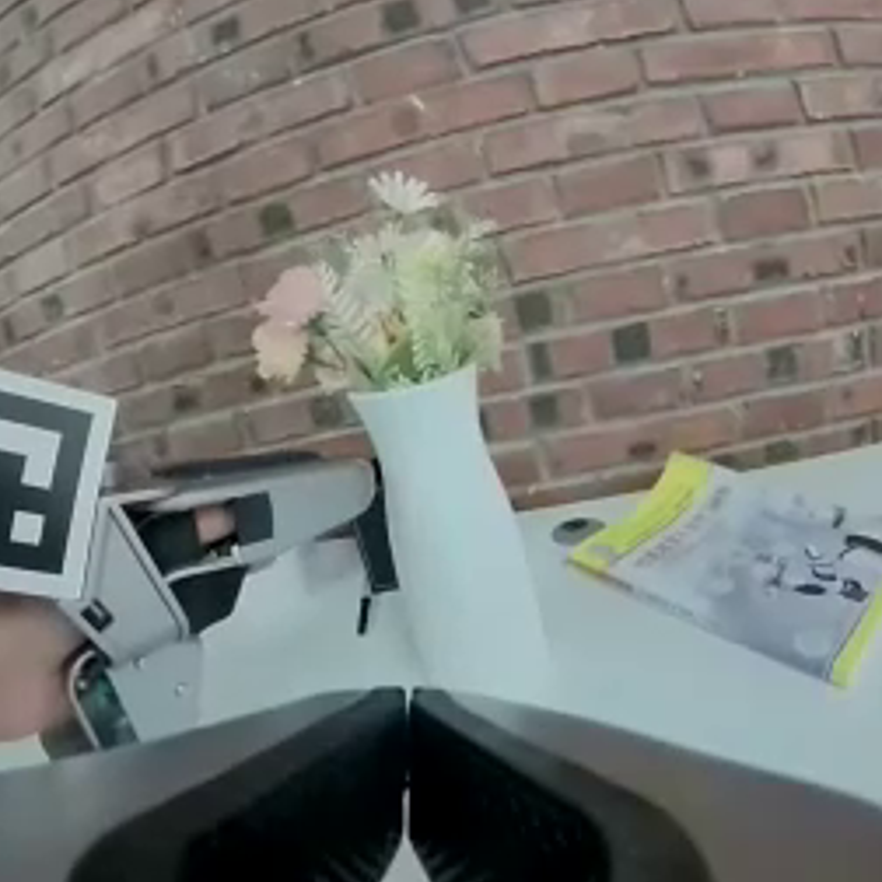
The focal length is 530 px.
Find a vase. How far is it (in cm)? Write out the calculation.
Pixel: (456, 544)
Opposite edges: (398, 559), (517, 529)
Size in the image = √((517 - 398)² + (559 - 529)²) = 123 px
Real size ≈ 7.7 cm
Depth = focal length × real size / size in the image = 530 × 7.7 / 123 = 33.2 cm
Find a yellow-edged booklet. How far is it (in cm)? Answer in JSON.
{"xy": [782, 575], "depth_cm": 36.0}
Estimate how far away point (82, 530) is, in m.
0.14
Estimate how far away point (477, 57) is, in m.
0.48
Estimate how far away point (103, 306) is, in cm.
63.4
